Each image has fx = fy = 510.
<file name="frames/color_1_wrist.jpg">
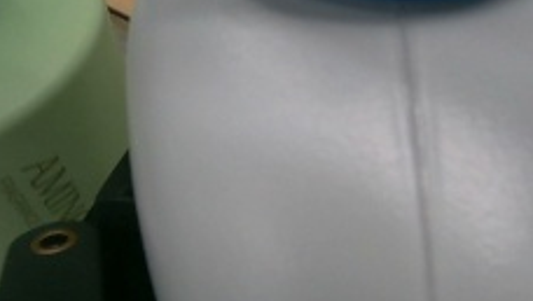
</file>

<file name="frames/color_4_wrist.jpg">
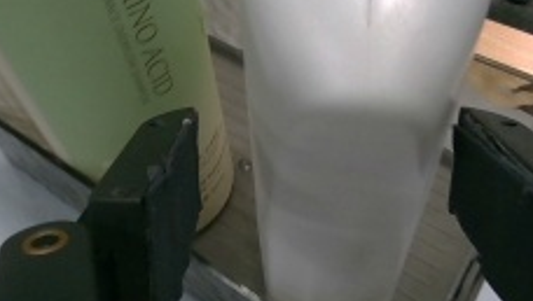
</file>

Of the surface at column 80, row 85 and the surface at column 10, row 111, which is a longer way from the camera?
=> The surface at column 10, row 111
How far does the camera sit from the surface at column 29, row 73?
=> 6.5 inches
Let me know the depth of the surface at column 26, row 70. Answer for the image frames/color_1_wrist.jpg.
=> 4.1 inches
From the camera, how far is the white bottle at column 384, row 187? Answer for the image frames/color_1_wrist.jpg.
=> 2.4 inches
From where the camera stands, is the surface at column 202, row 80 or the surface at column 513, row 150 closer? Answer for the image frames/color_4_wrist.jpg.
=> The surface at column 513, row 150
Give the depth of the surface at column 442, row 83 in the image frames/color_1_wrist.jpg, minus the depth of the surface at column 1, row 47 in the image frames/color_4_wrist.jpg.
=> -3.7 inches
